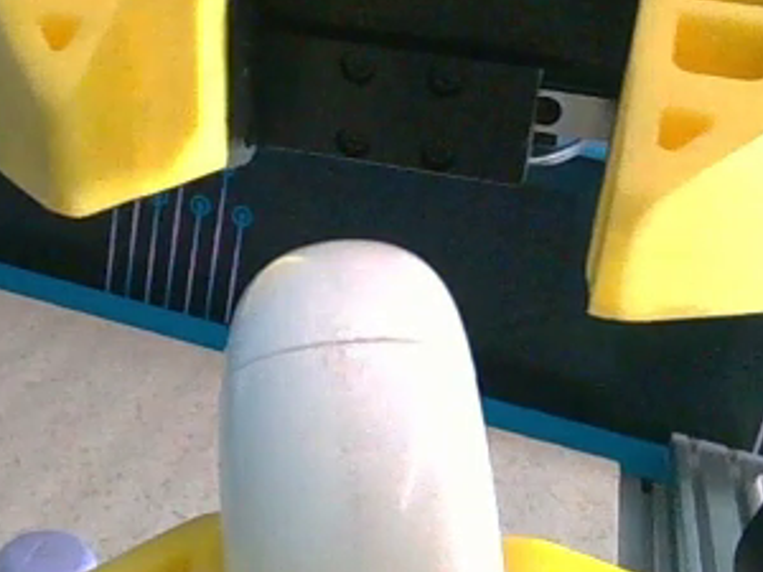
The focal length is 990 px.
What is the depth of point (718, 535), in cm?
63.8
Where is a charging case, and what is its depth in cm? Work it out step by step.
Pixel: (364, 512)
Edges: (224, 545), (498, 527)
Span in pixels = √((498 - 224)² + (545 - 527)²) = 275 px
Real span ≈ 1.9 cm
Depth = focal length · real span / span in pixels = 990 · 1.9 / 275 = 6.8 cm
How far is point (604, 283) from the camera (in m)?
0.103
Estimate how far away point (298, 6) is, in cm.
17.6
